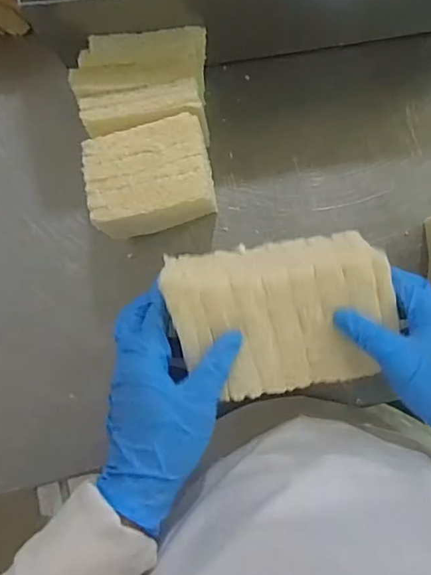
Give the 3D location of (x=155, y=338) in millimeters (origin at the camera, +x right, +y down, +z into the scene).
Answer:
(-38, 35, 393)

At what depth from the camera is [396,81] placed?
20.69 inches

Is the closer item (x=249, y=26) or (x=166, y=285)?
(x=166, y=285)

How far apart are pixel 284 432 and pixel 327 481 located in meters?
0.083

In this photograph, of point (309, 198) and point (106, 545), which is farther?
point (309, 198)

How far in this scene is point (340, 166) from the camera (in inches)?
20.46

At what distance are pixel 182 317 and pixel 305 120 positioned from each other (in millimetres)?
267

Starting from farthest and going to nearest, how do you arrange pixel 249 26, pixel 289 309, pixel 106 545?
pixel 249 26 > pixel 289 309 > pixel 106 545

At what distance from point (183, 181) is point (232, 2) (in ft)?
0.697

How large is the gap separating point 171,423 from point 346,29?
43.3cm

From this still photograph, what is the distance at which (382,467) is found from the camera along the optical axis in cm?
35.6

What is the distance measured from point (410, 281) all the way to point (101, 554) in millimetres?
283

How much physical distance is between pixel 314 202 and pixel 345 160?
0.179 ft

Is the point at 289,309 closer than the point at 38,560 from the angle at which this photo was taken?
No

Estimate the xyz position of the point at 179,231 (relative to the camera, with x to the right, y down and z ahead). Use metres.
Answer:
(-0.028, -0.056, 0.522)

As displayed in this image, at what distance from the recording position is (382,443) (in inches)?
15.60

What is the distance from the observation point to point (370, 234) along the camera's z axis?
1.669 ft

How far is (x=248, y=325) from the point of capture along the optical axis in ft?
1.291

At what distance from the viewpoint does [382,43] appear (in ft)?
1.754

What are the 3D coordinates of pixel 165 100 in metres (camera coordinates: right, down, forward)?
(-0.036, -0.154, 0.436)

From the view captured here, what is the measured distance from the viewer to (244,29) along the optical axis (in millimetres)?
520

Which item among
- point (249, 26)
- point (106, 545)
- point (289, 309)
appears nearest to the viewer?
point (106, 545)

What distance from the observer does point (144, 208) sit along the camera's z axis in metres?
0.434
